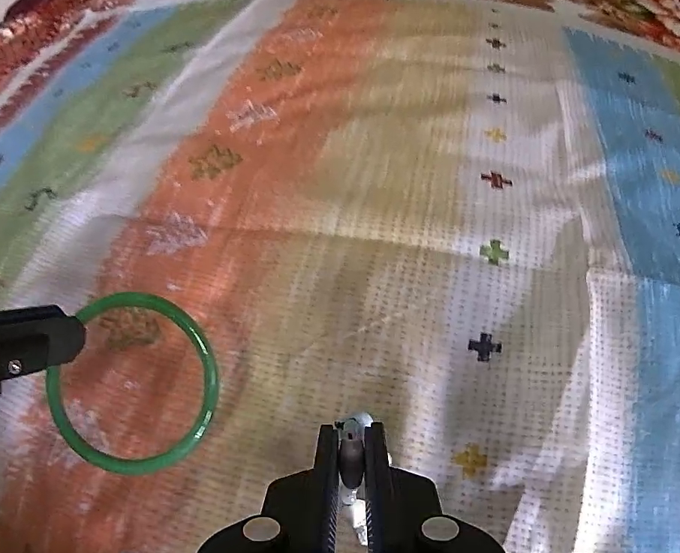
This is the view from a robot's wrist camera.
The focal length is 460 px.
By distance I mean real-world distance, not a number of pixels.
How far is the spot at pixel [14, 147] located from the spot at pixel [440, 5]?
Approx. 49.5 centimetres.
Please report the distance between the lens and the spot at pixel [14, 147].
Approx. 37.7 centimetres.
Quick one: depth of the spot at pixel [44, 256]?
Approx. 27.5 centimetres.
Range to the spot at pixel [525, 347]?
Approx. 20.9 centimetres.
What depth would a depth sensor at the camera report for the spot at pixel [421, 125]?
Approx. 32.1 centimetres.
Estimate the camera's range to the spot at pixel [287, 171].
Approx. 30.2 centimetres.
